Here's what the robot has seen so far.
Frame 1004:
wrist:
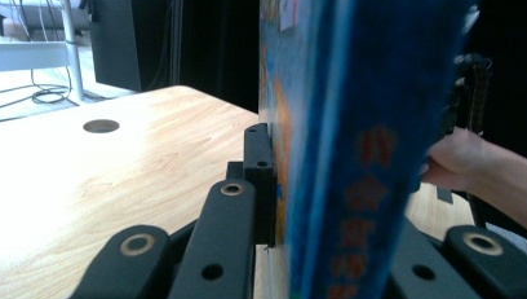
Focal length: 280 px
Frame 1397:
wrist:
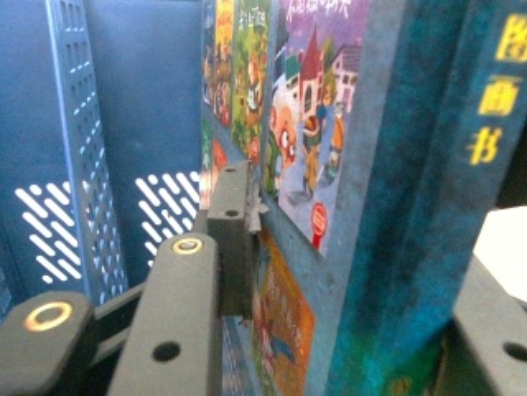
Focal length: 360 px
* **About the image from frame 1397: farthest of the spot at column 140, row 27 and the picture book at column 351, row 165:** spot at column 140, row 27
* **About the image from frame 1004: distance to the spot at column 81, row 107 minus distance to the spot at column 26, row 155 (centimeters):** 13.0
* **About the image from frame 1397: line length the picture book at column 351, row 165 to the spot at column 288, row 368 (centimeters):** 5.1
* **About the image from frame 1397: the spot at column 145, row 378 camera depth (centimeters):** 4.6
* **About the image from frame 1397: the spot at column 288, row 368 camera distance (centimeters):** 7.9
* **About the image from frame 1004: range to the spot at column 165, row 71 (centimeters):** 164.8
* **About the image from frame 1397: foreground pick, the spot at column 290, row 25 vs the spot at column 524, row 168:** spot at column 290, row 25
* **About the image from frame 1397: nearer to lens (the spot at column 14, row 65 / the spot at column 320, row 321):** spot at column 320, row 321
